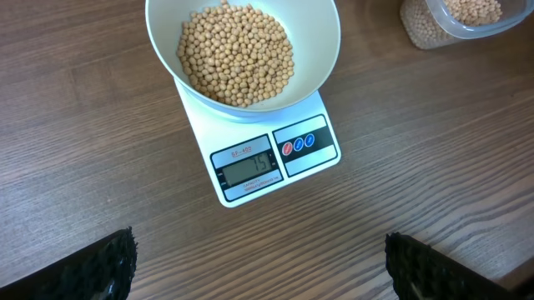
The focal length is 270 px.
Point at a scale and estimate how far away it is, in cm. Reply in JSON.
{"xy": [262, 154], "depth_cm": 29.9}
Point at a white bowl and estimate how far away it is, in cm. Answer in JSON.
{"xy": [309, 17], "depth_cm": 27.7}
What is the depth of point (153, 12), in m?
0.22
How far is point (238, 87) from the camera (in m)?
0.27
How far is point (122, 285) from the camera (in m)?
0.09
